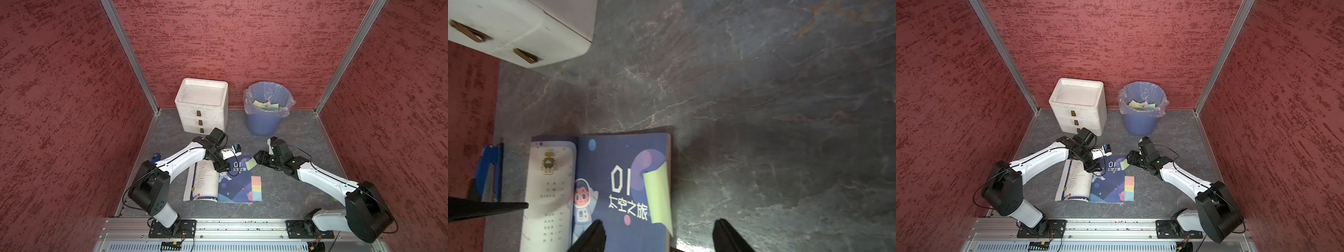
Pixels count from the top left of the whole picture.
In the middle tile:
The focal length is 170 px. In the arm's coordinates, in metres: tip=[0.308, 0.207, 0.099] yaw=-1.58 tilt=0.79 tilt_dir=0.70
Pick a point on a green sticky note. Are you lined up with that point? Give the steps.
Green sticky note: at (658, 197)
Going straight down, the gripper lands at: (707, 197)
Offset right in the picture ~ -0.054 m
Offset up in the picture ~ -0.005 m
Picture right, in the arm's axes = (cos(yaw), sin(yaw)) = (cos(-1.58), sin(-1.58)) = (-0.009, -1.000)
Picture up, in the arm's axes = (-sin(yaw), cos(yaw)) = (1.000, -0.009)
Move = offset right * picture right + offset up * picture up = -0.054 * (-0.009, -1.000) + (-0.005) * (1.000, -0.009) = (-0.005, 0.054) m
Target = tip + move = (0.308, 0.207) + (-0.005, 0.054) = (0.303, 0.261) m
Length of the move = sqrt((-0.005)**2 + 0.054**2) = 0.054 m
Lined up (within 0.02 m)? 0.054 >= 0.02, so no
